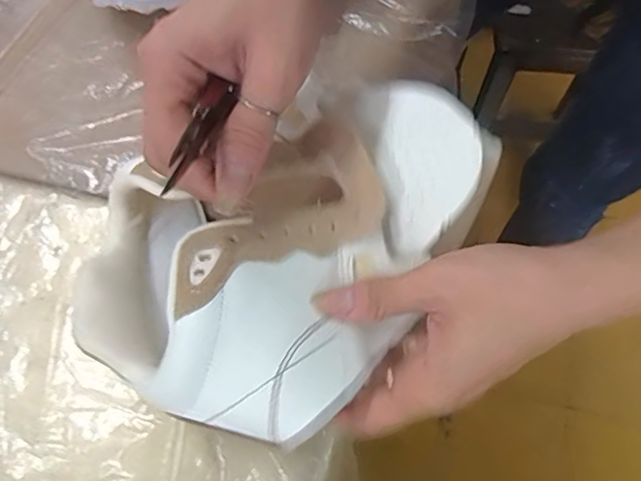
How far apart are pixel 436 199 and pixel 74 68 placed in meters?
0.264

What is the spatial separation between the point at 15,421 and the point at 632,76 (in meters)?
0.483

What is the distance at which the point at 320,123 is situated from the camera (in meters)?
0.305

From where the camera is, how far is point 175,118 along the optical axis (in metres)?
0.242

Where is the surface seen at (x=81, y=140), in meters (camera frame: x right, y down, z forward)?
(-0.149, -0.063, 0.369)

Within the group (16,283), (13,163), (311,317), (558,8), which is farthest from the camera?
(558,8)

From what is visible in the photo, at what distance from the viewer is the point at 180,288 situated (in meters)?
0.244

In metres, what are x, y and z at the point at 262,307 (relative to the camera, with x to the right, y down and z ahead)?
(-0.025, 0.029, 0.252)

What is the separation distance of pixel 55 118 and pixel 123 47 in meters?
0.069

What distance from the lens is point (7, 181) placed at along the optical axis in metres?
0.359

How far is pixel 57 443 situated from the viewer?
297mm

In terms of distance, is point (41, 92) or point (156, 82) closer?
point (156, 82)

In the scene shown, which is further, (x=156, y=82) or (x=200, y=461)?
(x=200, y=461)

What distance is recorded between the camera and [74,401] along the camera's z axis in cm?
30.5

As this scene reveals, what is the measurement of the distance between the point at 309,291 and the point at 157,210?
11.7 cm

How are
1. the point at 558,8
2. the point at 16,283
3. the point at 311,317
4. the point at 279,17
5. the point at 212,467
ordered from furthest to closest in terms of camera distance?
the point at 558,8
the point at 16,283
the point at 212,467
the point at 311,317
the point at 279,17

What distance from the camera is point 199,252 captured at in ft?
0.827

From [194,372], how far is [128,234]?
10.7cm

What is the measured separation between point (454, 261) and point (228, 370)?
107mm

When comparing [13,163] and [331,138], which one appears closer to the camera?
[331,138]

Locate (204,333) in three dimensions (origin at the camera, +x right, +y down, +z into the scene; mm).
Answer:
(-48, 38, 241)

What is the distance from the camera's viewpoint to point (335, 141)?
297 millimetres

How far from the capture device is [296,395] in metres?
0.240
